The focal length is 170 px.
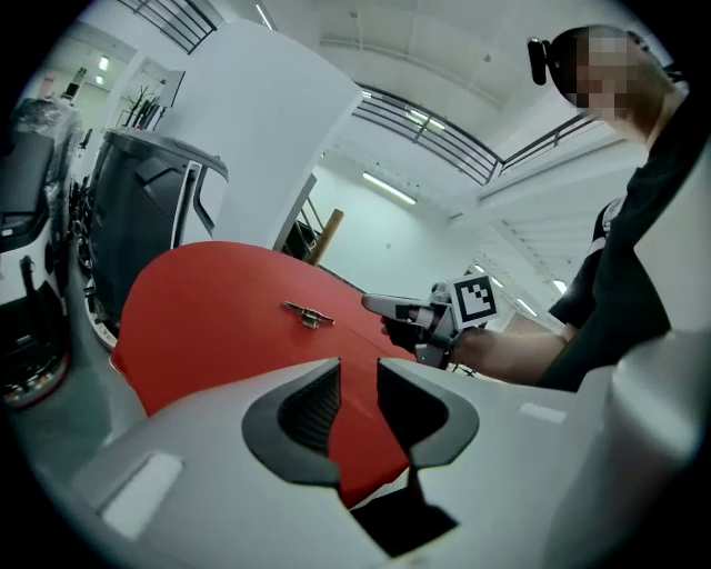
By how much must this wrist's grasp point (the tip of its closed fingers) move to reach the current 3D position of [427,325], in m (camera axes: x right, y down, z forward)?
(0.088, 0.009, 0.112)

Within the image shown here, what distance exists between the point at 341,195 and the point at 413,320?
3.97 meters

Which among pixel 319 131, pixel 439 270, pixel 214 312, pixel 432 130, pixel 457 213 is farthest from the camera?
pixel 439 270

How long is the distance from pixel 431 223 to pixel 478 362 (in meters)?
4.05

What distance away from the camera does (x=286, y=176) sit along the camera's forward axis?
0.98 metres

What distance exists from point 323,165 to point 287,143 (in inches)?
122.19

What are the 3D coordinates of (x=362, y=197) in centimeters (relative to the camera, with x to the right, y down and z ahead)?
(9.1, -191.0, 360.6)

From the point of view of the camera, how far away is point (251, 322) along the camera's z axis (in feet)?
1.16

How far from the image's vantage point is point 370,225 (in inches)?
147.72

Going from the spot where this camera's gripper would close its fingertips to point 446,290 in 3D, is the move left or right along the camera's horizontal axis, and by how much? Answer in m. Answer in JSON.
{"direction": "right", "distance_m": 0.113}

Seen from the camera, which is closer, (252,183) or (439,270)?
(252,183)

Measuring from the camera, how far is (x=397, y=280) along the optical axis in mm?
4027

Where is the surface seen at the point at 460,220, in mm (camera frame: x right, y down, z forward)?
(2140, -1268, 3116)

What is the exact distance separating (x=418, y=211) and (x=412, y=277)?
5.133 ft

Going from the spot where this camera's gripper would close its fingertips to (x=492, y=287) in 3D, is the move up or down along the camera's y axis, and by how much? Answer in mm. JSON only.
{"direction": "up", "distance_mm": 44}

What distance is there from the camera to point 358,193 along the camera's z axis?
3.59 metres

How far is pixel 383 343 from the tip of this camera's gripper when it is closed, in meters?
0.55

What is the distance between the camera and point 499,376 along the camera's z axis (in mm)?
203

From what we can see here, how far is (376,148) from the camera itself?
2.40 metres

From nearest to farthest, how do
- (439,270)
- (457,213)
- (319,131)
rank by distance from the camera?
(319,131), (457,213), (439,270)

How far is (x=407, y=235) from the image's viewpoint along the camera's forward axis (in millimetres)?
3766

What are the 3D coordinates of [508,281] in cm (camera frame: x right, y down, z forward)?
(414.9, 2.9, 376.4)

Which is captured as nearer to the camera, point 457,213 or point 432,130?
point 432,130

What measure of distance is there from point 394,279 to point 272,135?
11.854 ft

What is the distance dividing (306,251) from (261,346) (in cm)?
252.1

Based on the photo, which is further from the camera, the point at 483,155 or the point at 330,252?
the point at 330,252

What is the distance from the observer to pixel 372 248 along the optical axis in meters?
3.88
